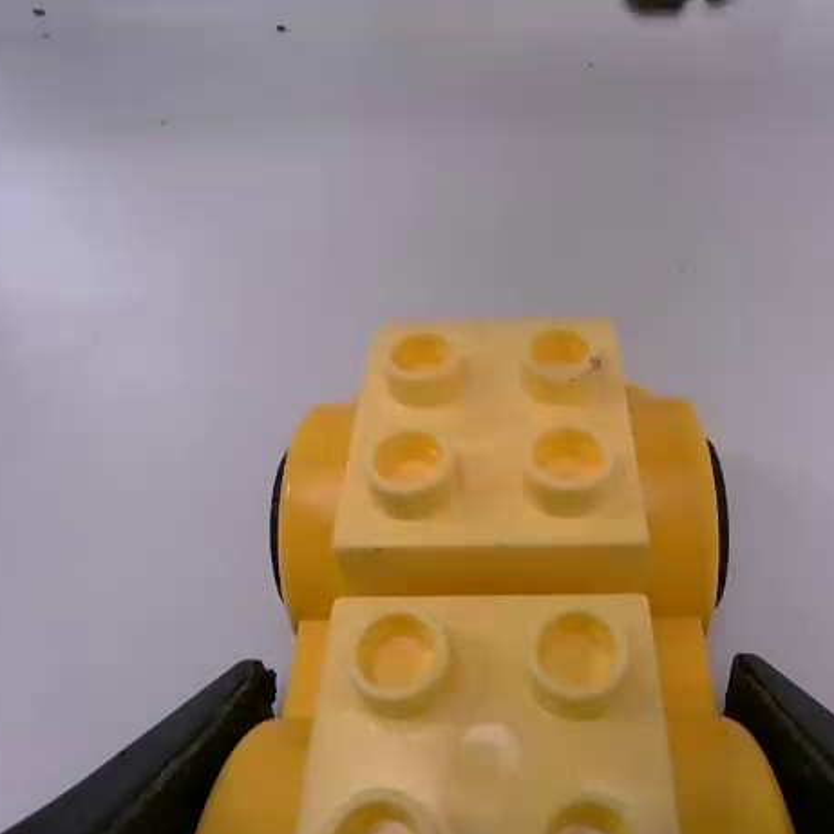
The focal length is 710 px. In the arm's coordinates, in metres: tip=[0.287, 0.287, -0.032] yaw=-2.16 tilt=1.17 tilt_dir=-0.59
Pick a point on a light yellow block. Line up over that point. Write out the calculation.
Light yellow block: pixel (491, 729)
Going straight down, the gripper lands at: (501, 700)
Gap right in the picture ~ 0.000 m
Gap up in the picture ~ -0.014 m
Picture right, in the arm's axes = (cos(yaw), sin(yaw)) = (cos(-2.16), sin(-2.16)) = (-0.556, -0.831)
Picture up, in the arm's axes = (-sin(yaw), cos(yaw)) = (0.831, -0.556)
Move = gap right * picture right + gap up * picture up = 0.000 * (-0.556, -0.831) + (-0.014) * (0.831, -0.556) = (-0.012, 0.008) m
Target = tip + move = (0.287, 0.287) + (-0.012, 0.008) = (0.275, 0.295) m
Distance to move = sqrt((-0.012)**2 + 0.008**2) = 0.014 m
Already lined up (within 0.02 m)? 0.014 < 0.02, so yes
